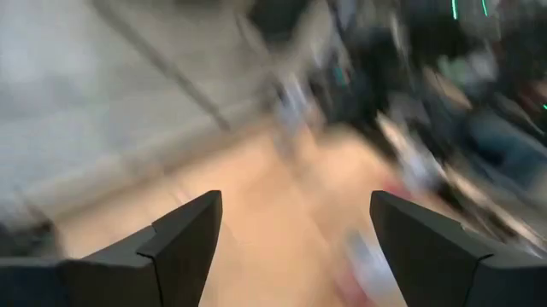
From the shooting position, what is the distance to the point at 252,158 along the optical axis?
567 millimetres

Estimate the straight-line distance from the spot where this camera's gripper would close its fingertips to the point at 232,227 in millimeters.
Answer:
358

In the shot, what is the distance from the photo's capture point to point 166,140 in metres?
1.625

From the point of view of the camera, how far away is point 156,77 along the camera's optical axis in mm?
1975

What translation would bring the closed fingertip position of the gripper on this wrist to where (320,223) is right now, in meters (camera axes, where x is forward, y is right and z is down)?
(0.406, 0.075, 0.108)

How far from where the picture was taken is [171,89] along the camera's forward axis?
6.371ft

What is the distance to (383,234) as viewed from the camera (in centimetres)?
9.6

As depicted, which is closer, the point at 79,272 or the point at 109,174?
the point at 79,272

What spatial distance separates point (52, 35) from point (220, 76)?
115.4 centimetres

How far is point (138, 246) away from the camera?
0.062 metres

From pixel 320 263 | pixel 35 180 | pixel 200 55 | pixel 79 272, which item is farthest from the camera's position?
pixel 200 55

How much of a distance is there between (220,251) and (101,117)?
1.513 m

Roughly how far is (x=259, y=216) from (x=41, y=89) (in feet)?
5.719

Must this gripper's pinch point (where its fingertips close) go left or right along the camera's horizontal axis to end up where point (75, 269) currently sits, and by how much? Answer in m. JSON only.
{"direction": "left", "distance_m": 0.037}

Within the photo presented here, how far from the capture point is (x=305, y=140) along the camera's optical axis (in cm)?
67.1

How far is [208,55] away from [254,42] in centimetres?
69.7

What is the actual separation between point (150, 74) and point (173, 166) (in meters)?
1.760

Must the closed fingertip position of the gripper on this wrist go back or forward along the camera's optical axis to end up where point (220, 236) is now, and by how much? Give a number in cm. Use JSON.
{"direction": "forward", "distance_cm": 31.9}

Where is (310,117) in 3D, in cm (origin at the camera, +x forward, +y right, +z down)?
(57.8, 7.4, -8.1)

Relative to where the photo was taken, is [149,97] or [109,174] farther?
[149,97]

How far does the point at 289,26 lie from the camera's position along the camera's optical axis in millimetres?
2966

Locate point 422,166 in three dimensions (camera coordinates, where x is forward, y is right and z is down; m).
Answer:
(0.742, 0.397, 0.029)

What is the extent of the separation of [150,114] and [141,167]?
1.411 meters

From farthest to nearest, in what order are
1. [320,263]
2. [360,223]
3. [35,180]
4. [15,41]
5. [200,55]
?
[200,55], [15,41], [35,180], [360,223], [320,263]

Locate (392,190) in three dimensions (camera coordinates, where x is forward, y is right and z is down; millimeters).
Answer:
(660, 281, 83)

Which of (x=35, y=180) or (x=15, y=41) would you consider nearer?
(x=35, y=180)

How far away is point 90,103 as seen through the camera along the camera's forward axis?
5.248 ft
